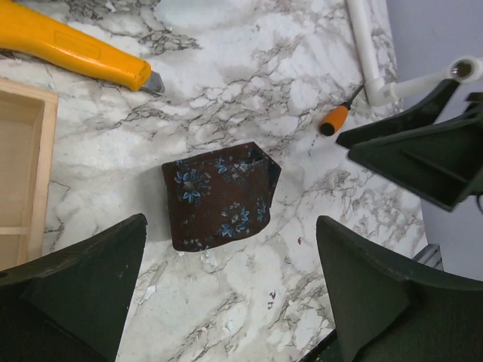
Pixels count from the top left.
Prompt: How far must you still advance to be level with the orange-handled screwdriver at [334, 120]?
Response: 266 mm.

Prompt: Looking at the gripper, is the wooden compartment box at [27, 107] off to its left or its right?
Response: Left.

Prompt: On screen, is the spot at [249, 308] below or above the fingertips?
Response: Below.

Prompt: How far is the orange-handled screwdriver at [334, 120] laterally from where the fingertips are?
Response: 139 mm to the right.

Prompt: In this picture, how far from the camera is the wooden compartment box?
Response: 174 mm.

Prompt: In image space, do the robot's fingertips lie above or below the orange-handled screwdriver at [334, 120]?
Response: Below.

